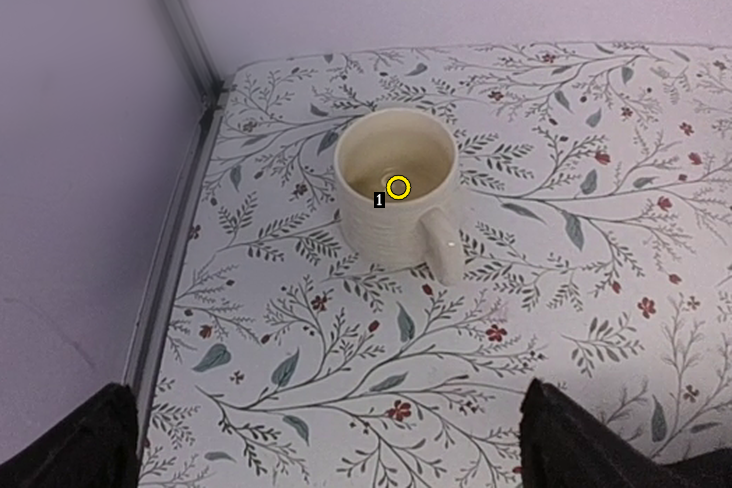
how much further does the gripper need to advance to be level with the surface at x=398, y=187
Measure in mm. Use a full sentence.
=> Along where the gripper points, the separation between its tips and the surface at x=398, y=187 is 291 mm.
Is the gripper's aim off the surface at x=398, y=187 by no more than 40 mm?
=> No
